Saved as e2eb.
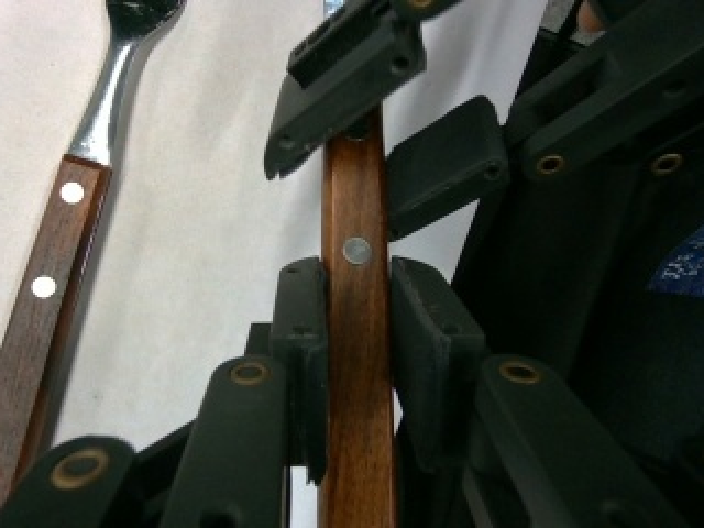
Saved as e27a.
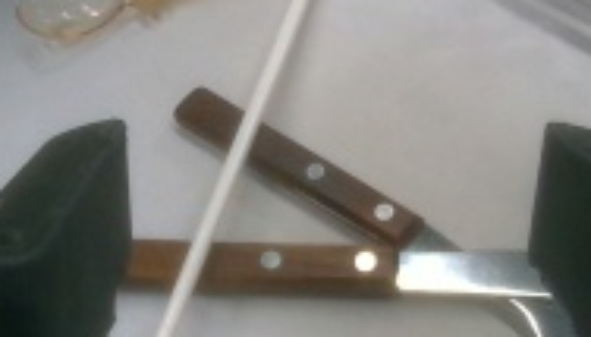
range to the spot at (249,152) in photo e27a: 231 mm.
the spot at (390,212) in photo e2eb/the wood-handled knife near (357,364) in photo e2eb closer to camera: The wood-handled knife near (357,364) in photo e2eb.
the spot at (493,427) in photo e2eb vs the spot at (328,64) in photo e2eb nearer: The spot at (493,427) in photo e2eb.
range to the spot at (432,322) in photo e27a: 198 mm.
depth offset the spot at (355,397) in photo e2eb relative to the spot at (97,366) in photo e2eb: -45 mm.
